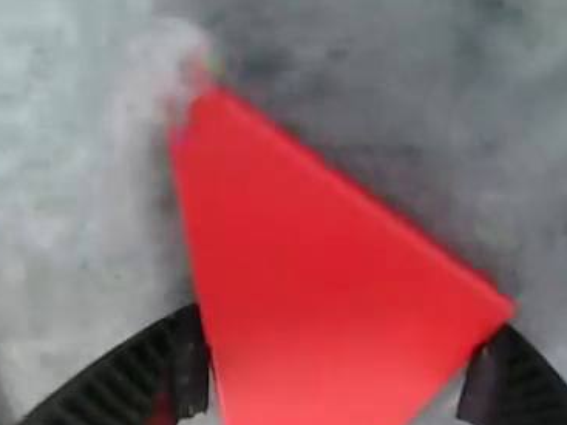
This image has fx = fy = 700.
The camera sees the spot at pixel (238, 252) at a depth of 11.1 centimeters.
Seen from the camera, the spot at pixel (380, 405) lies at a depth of 11.9 centimeters.
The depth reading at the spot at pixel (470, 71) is 10.5 centimeters.
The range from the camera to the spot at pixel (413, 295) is 11.2 centimeters.
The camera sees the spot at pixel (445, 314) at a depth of 11.3 centimeters.
